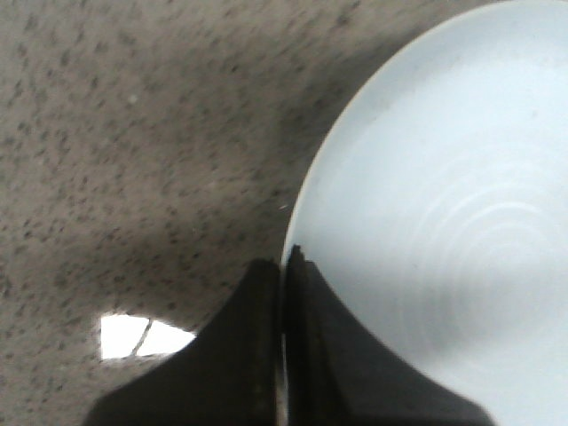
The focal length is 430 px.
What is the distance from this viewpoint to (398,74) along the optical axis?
0.483ft

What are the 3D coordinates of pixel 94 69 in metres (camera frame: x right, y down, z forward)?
(-0.070, -0.045, 0.161)

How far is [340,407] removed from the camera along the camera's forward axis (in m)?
0.06

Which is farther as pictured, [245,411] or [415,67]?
[415,67]

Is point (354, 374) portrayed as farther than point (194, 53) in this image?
No

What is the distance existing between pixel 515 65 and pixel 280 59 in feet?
0.27

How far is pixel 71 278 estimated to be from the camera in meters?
0.16

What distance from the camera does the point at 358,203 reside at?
15.0 cm

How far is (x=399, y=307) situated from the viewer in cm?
15.7

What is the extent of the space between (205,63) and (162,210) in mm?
57

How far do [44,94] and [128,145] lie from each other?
3.5 centimetres

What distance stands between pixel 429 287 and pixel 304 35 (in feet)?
0.34

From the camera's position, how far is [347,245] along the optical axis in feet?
0.49

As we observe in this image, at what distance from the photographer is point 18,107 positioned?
159mm

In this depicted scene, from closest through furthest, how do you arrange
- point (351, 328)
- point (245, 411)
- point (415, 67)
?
point (245, 411)
point (351, 328)
point (415, 67)

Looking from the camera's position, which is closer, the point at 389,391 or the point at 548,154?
the point at 389,391

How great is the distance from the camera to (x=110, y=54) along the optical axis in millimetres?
162

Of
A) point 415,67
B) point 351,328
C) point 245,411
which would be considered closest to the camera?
point 245,411

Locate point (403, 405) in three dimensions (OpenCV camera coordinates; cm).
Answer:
(1.6, 2.9, 6.0)

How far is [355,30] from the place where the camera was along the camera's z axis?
0.547ft

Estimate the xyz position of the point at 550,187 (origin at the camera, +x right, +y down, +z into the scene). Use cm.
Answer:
(9.8, -0.2, 16.2)

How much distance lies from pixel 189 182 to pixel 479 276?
0.371 ft

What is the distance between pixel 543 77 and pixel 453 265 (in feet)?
0.24
